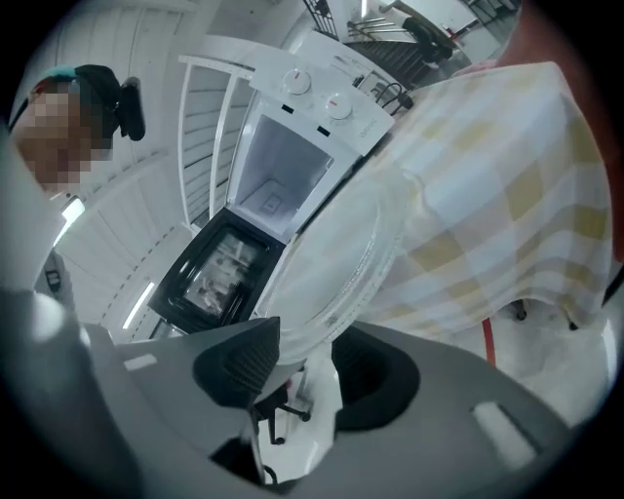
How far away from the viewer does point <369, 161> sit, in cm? 24.7 cm
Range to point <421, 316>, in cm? 14.4 cm
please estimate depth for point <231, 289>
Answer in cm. 35.0 cm
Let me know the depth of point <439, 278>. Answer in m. 0.097 m
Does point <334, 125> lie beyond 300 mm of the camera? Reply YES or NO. NO
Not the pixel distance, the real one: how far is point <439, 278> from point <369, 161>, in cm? 24.2 cm
